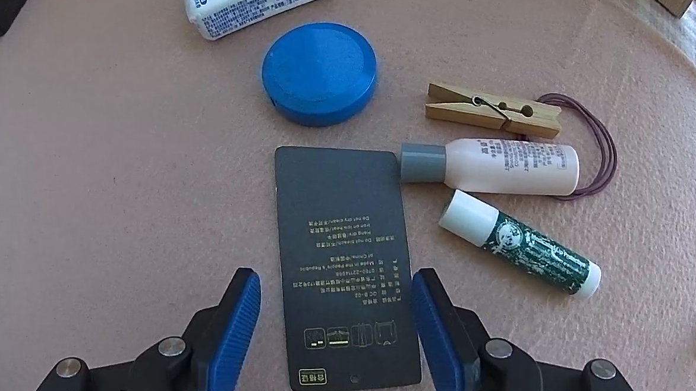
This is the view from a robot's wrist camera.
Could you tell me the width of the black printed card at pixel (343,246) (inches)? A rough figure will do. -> about 2 inches
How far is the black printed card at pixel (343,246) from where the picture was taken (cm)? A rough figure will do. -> about 14 centimeters
